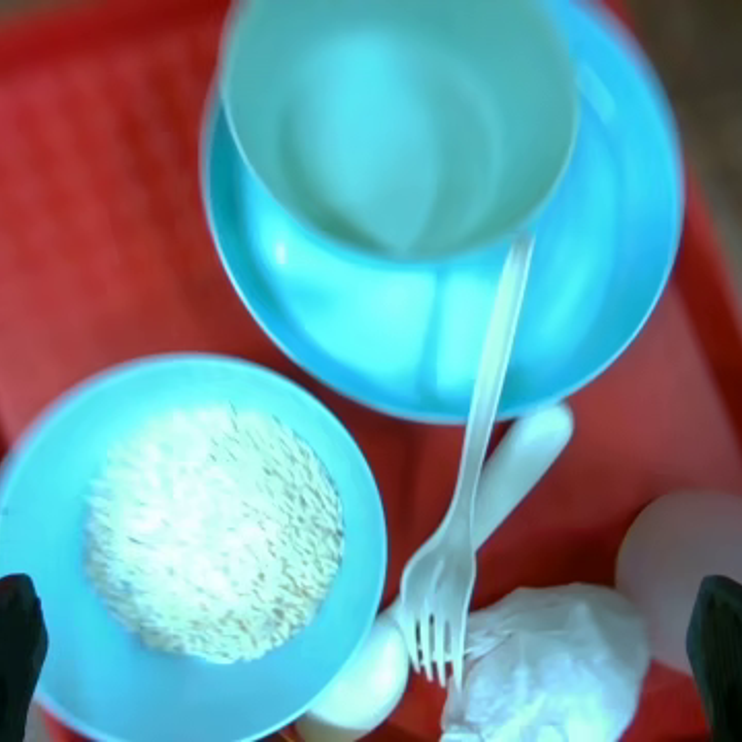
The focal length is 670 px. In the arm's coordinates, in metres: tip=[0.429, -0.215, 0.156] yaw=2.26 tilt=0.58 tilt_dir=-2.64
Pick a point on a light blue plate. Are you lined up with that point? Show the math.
Light blue plate: pixel (126, 691)
Going straight down, the gripper lands at: (318, 511)
Gap right in the image ~ -0.061 m
Gap up in the image ~ -0.057 m
Image right, in the arm's axes = (cos(yaw), sin(yaw)) = (cos(2.26), sin(2.26)) = (-0.636, 0.772)
Image up, in the arm's axes = (-sin(yaw), cos(yaw)) = (-0.772, -0.636)
Move = gap right * image right + gap up * image up = -0.061 * (-0.636, 0.772) + (-0.057) * (-0.772, -0.636) = (0.083, -0.011) m
Goal = tip + move = (0.429, -0.215) + (0.083, -0.011) = (0.512, -0.226) m
Distance to move = sqrt(0.083**2 + (-0.011)**2) = 0.084 m
Lined up (within 0.02 m)? 0.084 >= 0.02, so no
